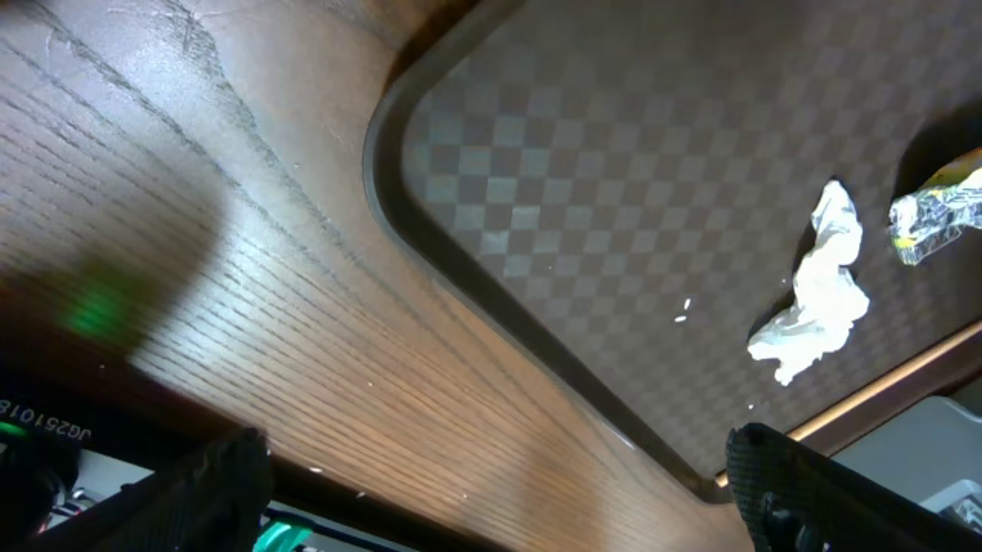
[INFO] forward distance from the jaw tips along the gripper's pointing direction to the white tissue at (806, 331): 175 mm
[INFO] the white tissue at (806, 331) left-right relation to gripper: right
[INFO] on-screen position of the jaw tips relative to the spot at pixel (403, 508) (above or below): above
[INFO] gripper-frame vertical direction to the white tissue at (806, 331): down
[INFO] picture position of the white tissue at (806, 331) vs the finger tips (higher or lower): higher
